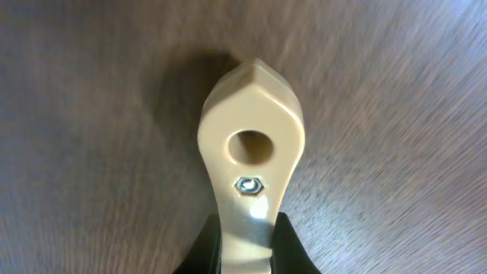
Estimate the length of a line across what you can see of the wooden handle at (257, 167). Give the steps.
Actual span ≈ 2.3 cm
Edges: (206, 167), (294, 167)
Span in pixels = 294 - 206 = 88 px
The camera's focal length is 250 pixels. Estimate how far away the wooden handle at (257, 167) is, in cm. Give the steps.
Distance from the camera = focal length × actual span / span in pixels = 250 × 2.3 / 88 = 6.5 cm
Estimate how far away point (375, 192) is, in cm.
9.8
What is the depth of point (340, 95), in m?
0.078
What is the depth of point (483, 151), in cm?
8.4
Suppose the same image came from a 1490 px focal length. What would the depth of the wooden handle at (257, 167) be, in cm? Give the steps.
Distance from the camera = focal length × actual span / span in pixels = 1490 × 2.3 / 88 = 38.9 cm
